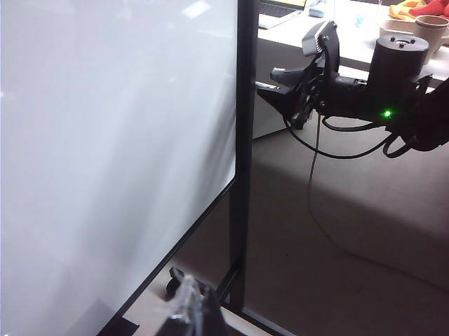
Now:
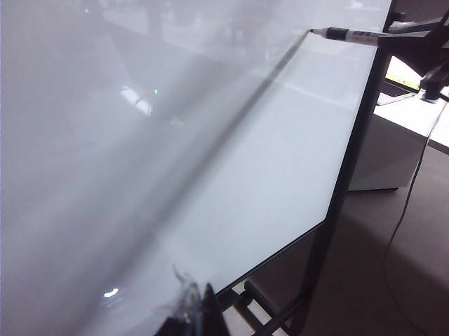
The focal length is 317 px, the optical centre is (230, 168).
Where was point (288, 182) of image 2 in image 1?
[160, 136]
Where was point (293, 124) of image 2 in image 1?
[127, 27]
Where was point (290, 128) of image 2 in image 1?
[123, 35]
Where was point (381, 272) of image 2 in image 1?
[307, 210]
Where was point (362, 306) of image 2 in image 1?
[297, 251]
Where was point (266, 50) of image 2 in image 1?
out of view
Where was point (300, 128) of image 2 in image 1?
[146, 36]
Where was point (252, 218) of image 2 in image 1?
[113, 208]
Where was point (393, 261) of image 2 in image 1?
[316, 196]
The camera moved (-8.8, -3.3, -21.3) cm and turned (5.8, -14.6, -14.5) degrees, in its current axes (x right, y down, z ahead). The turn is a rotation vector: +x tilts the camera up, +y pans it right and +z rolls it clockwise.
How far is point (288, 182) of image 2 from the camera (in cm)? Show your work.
Same point in image 1: (160, 136)
Lens distortion: small
With the camera's turn undone = (160, 136) rotated by (-5.8, 14.6, 14.5) degrees = (247, 162)
Disparity in x = 247 - 288 = -41 px
Pixels from centre = 247 - 230 = 17 px
Depth = (focal length * move right - pixels from centre * move ahead) / disparity = (317 * (-8.8) - 17 * (-21.3)) / (-41) = (-2789.6 - (-362.1)) / (-41) = -2427.5 / (-41) = 59.2 cm
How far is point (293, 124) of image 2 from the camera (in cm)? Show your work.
Same point in image 1: (127, 27)
Lens distortion: small
With the camera's turn undone = (127, 27) rotated by (-5.8, 14.6, 14.5) degrees = (244, 58)
Disparity in y = 58 - 124 = -66 px
Pixels from centre = 58 - 168 = -110 px
Depth = (focal length * move down - pixels from centre * move ahead) / disparity = (317 * (-3.3) - (-110) * (-21.3)) / (-66) = (-1046.1 - 2343) / (-66) = -3389.1 / (-66) = 51.4 cm
